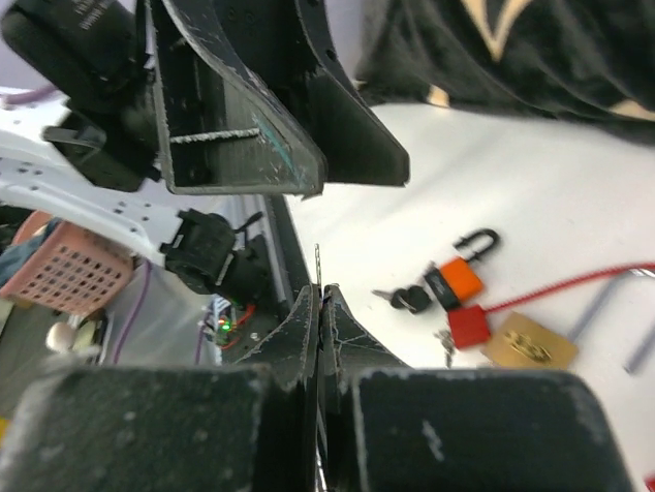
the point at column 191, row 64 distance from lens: 172 mm.
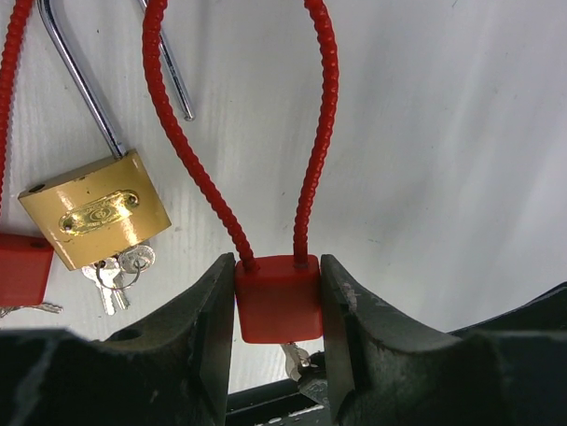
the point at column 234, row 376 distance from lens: 286 mm.
